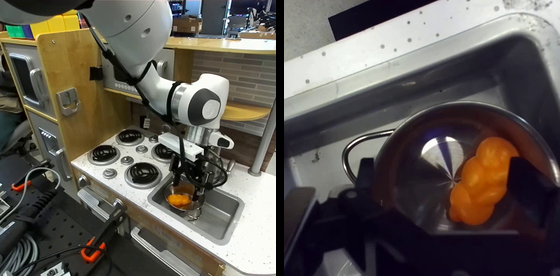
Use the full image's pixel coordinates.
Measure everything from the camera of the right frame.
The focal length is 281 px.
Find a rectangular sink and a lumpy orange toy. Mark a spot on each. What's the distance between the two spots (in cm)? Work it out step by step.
Rectangular sink: pixel (365, 82), depth ≈ 19.7 cm
Lumpy orange toy: pixel (482, 184), depth ≈ 18.6 cm
Offset across the image ≈ 10.5 cm
Depth offset = 19.7 - 18.6 = 1.1 cm
Distance = sqrt(offset across the image^2 + depth offset^2) = sqrt(10.5^2 + 1.1^2) = 10.6 cm
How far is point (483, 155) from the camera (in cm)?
18.9
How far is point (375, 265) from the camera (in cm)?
10.1
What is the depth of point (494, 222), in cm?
19.8
